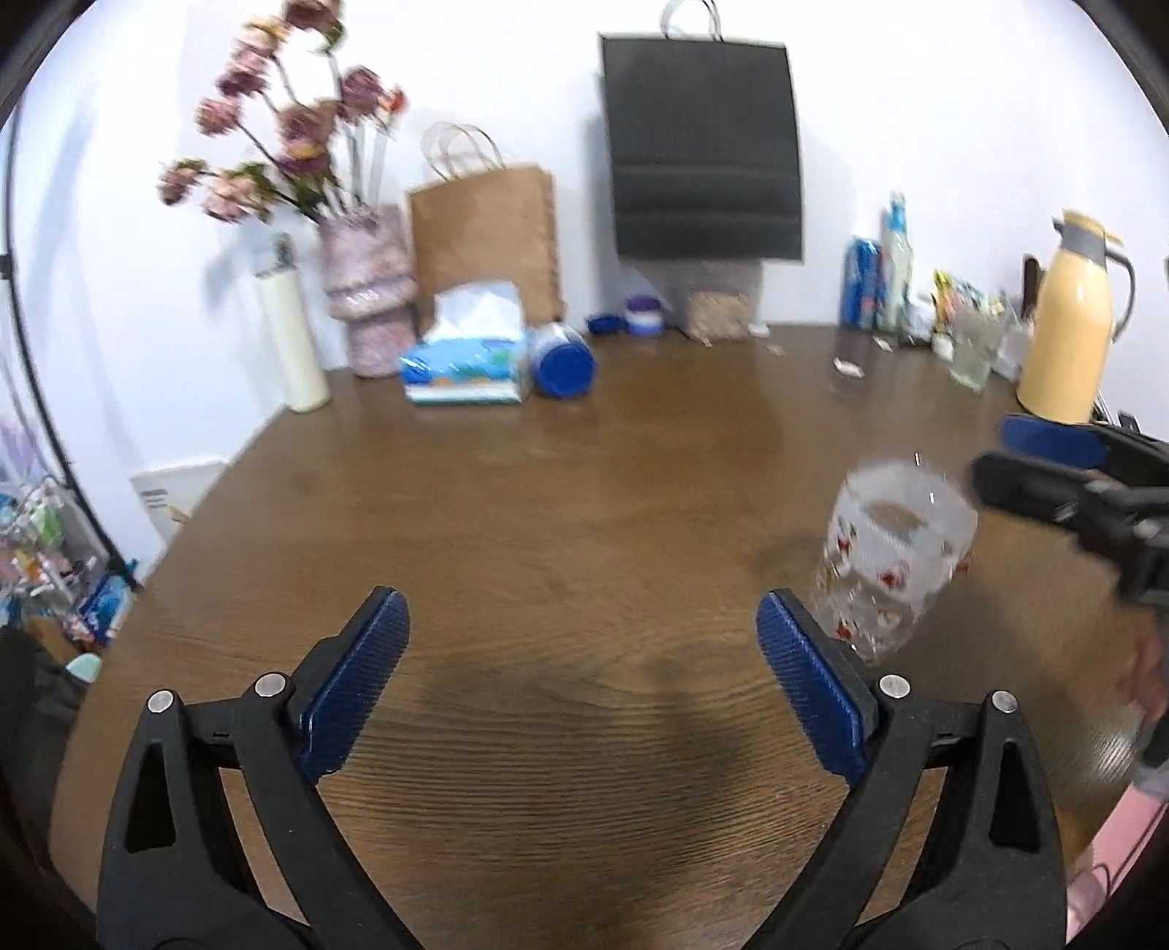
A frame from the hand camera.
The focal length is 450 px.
(1) At what distance from the camera does the tissue box appear? (Unit: millimeters) Number only.
Solution: 456
(2) Looking at the picture, what's the actual width of the tissue box? (Unit: millimeters) Number only.
Solution: 70
(3) Which of the two, the black bag or the cup seen at (854, 601), is further from the camera?
Solution: black bag
(4) Distance of the flower vase seen at (371, 288) from the lens? (Unit: millimeters) Number only.
Solution: 512
